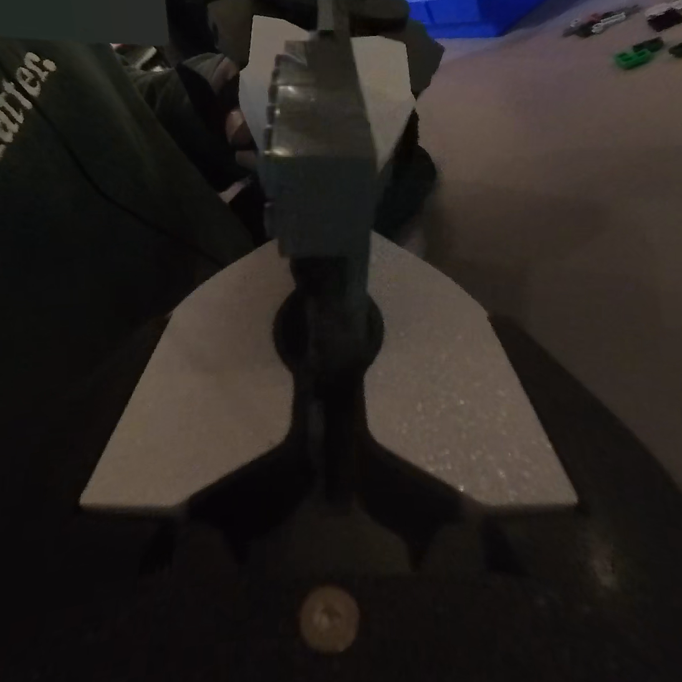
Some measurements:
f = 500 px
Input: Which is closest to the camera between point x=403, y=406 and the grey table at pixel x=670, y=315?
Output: Point x=403, y=406 is closer to the camera.
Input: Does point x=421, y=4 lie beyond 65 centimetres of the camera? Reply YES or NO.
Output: NO
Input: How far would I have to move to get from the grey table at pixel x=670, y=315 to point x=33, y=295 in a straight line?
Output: Looks like 23.0 centimetres.
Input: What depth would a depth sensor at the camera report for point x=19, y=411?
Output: 14.7 centimetres, roughly.
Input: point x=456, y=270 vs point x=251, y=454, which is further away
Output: Point x=456, y=270 is further.
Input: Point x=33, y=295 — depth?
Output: The camera is 15.9 centimetres from point x=33, y=295.
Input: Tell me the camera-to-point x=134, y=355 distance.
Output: Point x=134, y=355 sits about 8.7 centimetres away.
